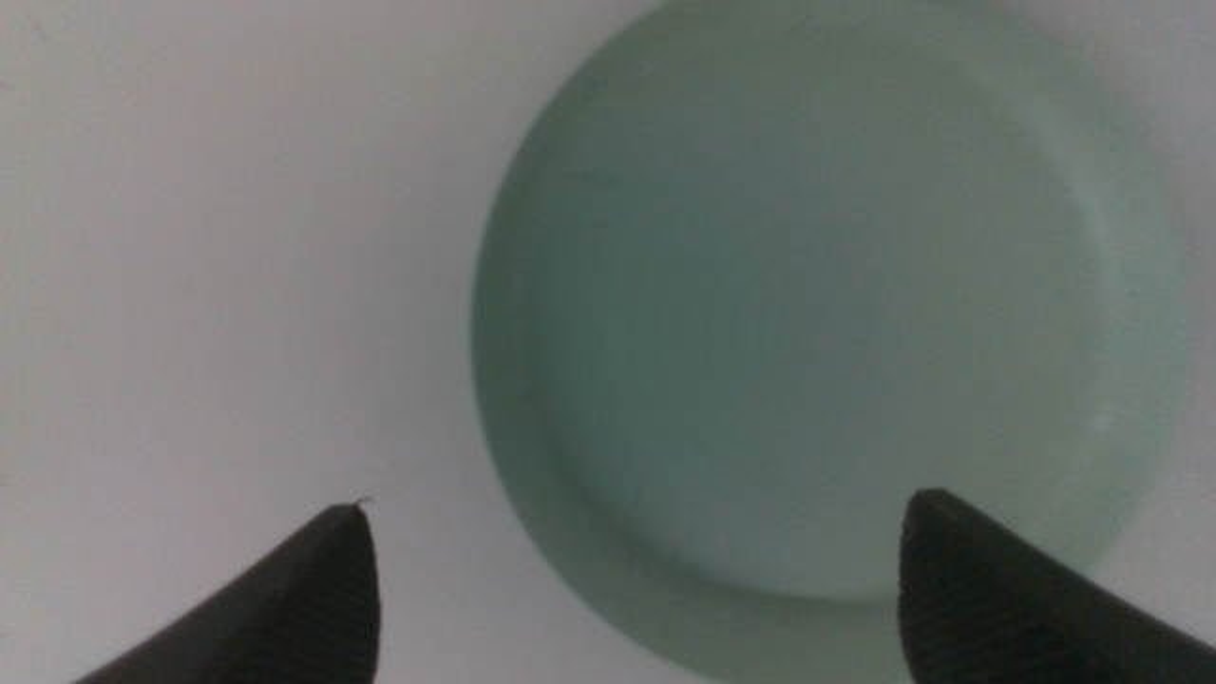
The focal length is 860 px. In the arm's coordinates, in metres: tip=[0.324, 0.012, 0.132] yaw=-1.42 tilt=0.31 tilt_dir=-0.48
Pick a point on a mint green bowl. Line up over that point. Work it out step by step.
Mint green bowl: pixel (829, 304)
Where the gripper would land: (546, 414)
Gap right in the image ≈ 0.080 m
Gap up in the image ≈ 0.026 m
Image right, in the arm's axes = (cos(yaw), sin(yaw)) = (cos(-1.42), sin(-1.42)) = (0.150, -0.989)
Image up, in the arm's axes = (-sin(yaw), cos(yaw)) = (0.989, 0.150)
Move = gap right * image right + gap up * image up = 0.080 * (0.150, -0.989) + 0.026 * (0.989, 0.150) = (0.038, -0.075) m
Goal = tip + move = (0.324, 0.012) + (0.038, -0.075) = (0.362, -0.063) m
Length of the move = sqrt(0.038^2 + (-0.075)^2) = 0.084 m
Lined up already (within 0.02 m)? 0.084 >= 0.02, so no
